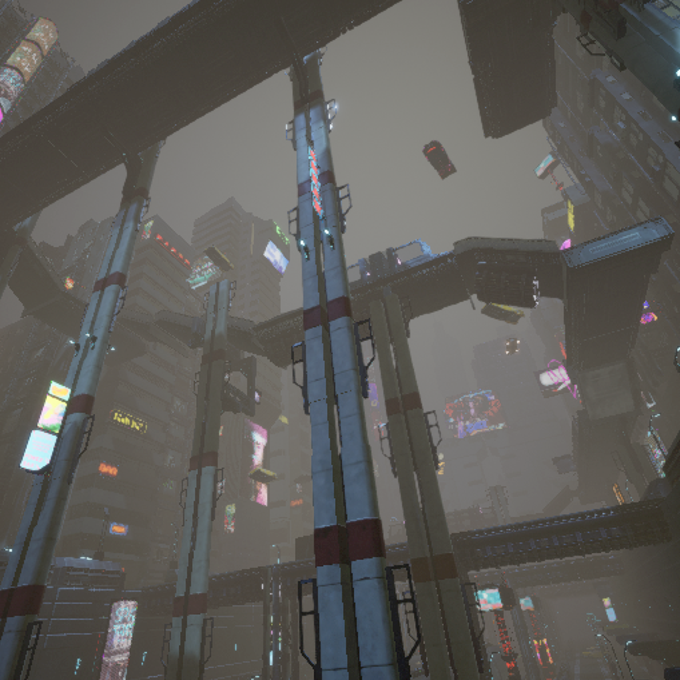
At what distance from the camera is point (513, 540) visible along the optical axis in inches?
1062

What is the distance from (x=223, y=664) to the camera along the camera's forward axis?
42642 millimetres

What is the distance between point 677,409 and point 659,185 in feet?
89.7

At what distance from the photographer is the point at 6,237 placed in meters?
39.1

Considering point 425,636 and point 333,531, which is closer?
point 333,531

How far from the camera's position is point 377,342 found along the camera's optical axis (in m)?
29.4

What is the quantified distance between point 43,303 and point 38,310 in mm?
916

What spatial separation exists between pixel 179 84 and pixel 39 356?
127 feet

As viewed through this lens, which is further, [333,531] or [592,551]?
[592,551]

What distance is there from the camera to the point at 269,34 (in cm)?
2903

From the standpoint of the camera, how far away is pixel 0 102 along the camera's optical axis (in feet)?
174

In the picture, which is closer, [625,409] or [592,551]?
[592,551]

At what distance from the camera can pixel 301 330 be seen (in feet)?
121

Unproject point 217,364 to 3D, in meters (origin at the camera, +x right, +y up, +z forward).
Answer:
(-10.24, -2.01, 35.60)

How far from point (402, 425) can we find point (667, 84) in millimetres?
19623

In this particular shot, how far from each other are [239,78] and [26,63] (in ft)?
158

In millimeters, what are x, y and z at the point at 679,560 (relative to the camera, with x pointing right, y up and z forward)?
(19841, -12900, 24946)

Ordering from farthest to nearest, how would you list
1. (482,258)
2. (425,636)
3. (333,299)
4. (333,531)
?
(482,258) → (425,636) → (333,299) → (333,531)

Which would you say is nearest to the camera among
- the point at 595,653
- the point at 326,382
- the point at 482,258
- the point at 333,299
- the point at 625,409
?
the point at 326,382

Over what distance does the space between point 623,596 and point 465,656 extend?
182 feet

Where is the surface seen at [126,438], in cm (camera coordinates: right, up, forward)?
(-2599, -1204, 5198)

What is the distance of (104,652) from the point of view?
32.4 m

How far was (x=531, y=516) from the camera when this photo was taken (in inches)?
2924
